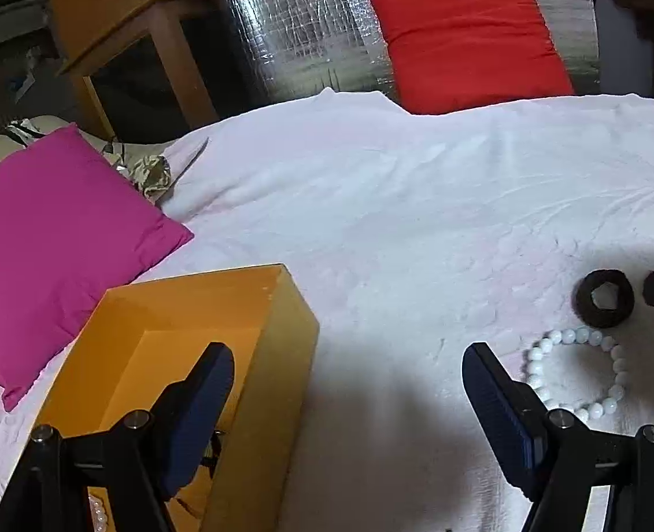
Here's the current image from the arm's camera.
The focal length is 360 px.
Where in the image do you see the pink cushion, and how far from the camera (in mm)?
(44, 250), 371mm
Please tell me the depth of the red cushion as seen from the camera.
Around 613mm.
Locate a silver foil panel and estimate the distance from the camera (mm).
(322, 0), 747mm
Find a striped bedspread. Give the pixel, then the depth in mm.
Not found.
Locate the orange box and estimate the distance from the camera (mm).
(267, 406), 176mm
